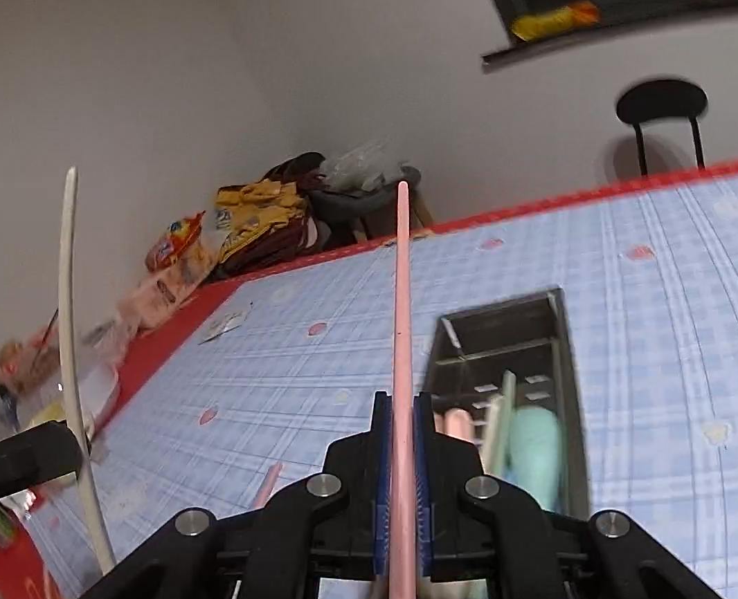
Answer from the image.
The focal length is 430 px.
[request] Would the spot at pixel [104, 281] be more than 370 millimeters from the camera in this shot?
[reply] yes
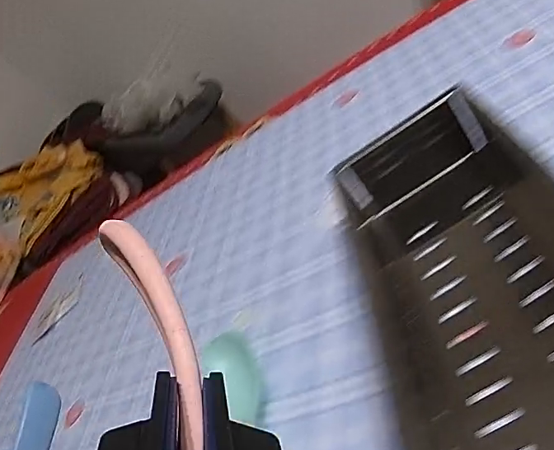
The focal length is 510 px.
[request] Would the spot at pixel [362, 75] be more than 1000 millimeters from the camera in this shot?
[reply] no
